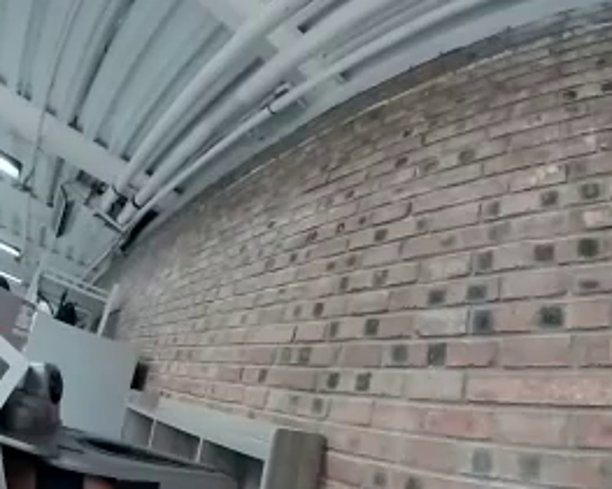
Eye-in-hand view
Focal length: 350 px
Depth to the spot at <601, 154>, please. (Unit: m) 0.510 m
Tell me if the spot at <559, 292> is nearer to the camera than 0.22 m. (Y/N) N
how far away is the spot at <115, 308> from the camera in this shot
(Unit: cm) 276.4 cm
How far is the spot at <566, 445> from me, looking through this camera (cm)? 32.7 cm
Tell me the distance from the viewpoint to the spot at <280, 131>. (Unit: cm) 174.3 cm
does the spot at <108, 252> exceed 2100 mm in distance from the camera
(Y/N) Y
